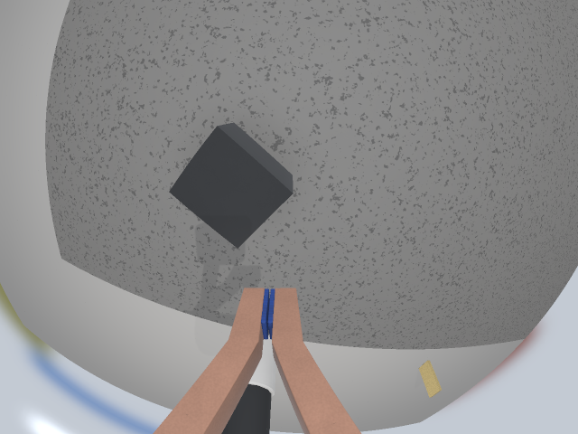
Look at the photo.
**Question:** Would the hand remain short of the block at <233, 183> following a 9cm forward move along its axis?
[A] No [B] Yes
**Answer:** A

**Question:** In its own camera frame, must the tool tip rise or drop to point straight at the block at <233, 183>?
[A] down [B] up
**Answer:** B

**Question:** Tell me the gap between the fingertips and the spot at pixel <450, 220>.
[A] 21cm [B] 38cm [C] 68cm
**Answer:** A

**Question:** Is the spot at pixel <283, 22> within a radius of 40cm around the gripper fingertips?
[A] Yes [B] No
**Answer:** A

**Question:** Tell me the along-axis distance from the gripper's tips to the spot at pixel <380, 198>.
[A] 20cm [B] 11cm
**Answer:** B

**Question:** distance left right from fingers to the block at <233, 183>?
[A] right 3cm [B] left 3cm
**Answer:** B

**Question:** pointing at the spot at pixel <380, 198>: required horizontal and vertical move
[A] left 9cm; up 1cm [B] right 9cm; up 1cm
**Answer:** B

